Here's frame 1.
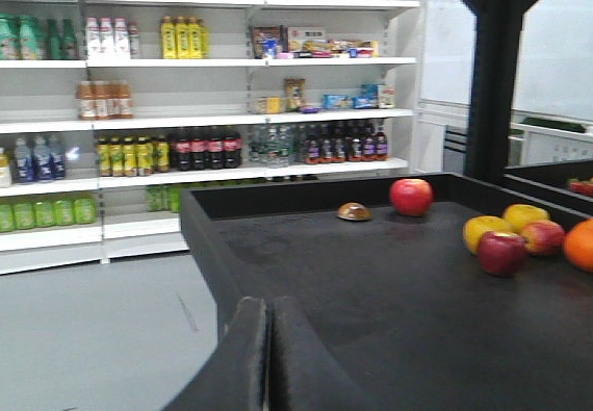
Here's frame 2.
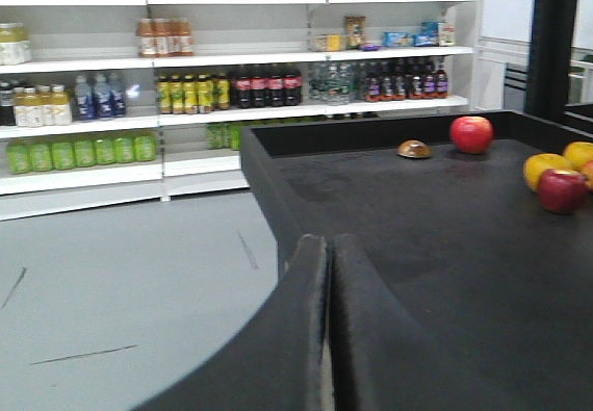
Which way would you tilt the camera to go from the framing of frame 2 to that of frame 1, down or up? Up
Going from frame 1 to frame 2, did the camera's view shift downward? Yes
